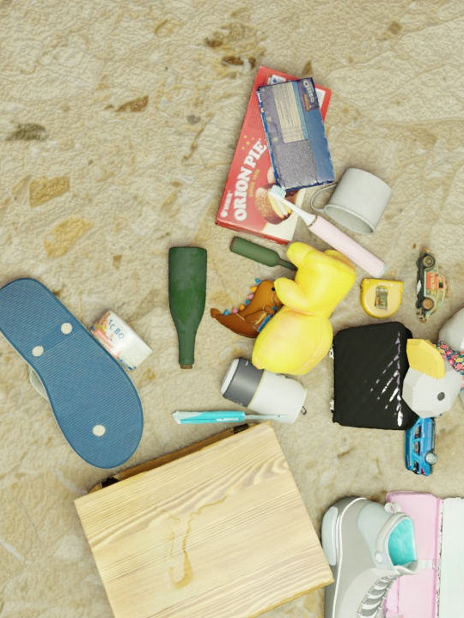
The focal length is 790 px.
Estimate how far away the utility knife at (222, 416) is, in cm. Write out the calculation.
Edge pixels: (173, 417), (285, 417)
Real size across the line of sight ≈ 16.0 cm
Size in pixels = 285 − 173 = 112 px
Distance = focal length × real size ÷ size in pixels = 790 × 16.0 ÷ 112 = 112.9 cm
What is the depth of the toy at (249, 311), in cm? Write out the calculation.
Edge pixels: (212, 317), (273, 280)
Real size across the line of sight ≈ 10.4 cm
Size in pixels = √((273 − 212)² + (317 − 280)²) = 71 px
Distance = focal length × real size ÷ size in pixels = 790 × 10.4 ÷ 71 = 115.7 cm
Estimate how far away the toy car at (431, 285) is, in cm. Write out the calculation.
Edge pixels: (425, 249), (424, 322)
Real size across the line of sight ≈ 11.0 cm
Size in pixels = √((425 − 424)² + (322 − 249)²) = 73 px
Distance = focal length × real size ÷ size in pixels = 790 × 11.0 ÷ 73 = 119.0 cm
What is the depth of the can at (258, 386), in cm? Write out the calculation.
Edge pixels: (224, 376), (305, 411)
Real size across the line of sight ≈ 12.7 cm
Size in pixels = √((305 − 224)² + (411 − 376)²) = 88 px
Distance = focal length × real size ÷ size in pixels = 790 × 12.7 ÷ 88 = 114.0 cm
